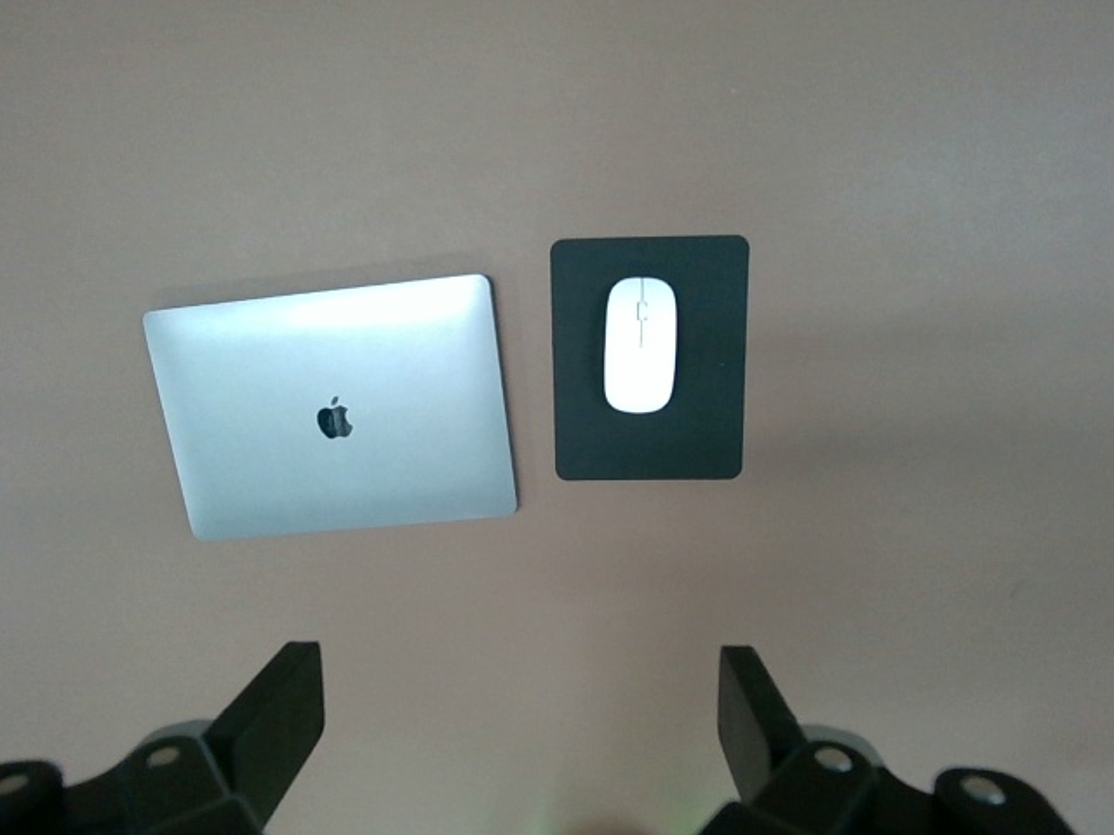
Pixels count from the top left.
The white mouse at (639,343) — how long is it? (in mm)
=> Somewhere around 112 millimetres.
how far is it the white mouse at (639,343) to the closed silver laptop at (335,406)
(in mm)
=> It comes to 268 millimetres.
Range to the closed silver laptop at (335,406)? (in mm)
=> It's 587 millimetres away.
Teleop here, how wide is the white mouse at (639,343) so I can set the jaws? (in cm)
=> 5.9 centimetres
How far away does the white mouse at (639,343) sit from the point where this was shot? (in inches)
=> I'd say 21.7 inches.
